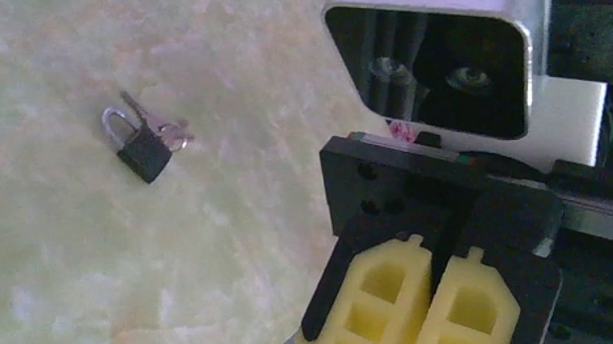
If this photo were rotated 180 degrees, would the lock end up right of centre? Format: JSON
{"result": "yes"}
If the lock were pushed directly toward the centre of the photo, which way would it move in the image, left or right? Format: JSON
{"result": "right"}
